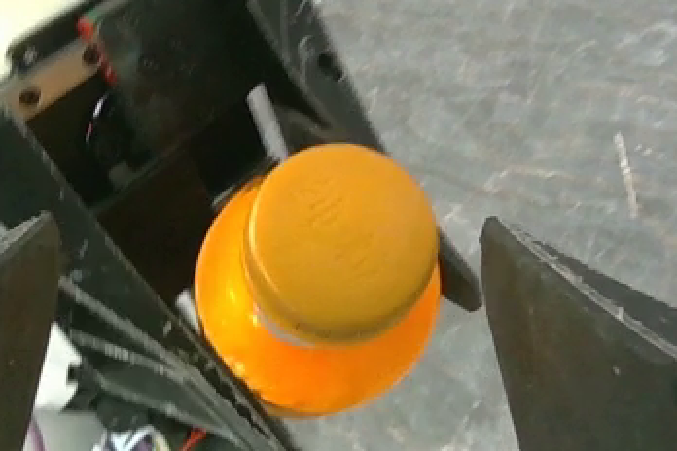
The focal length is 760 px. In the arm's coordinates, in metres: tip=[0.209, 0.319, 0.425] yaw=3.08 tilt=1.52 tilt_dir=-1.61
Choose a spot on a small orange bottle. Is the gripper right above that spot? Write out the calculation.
Small orange bottle: pixel (316, 284)
Where the gripper would land: (283, 246)
Error right in the picture ≈ 0.003 m
Error up in the picture ≈ -0.007 m
Picture right, in the arm's axes = (cos(yaw), sin(yaw)) = (cos(3.08), sin(3.08)) = (-0.998, 0.062)
Picture up, in the arm's axes = (-sin(yaw), cos(yaw)) = (-0.062, -0.998)
Move = error right * picture right + error up * picture up = 0.003 * (-0.998, 0.062) + (-0.007) * (-0.062, -0.998) = (-0.003, 0.007) m
Target = tip + move = (0.209, 0.319) + (-0.003, 0.007) = (0.206, 0.326) m
Distance to move = sqrt((-0.003)^2 + 0.007^2) = 0.008 m
Lined up (within 0.02 m)? 0.008 < 0.02, so yes
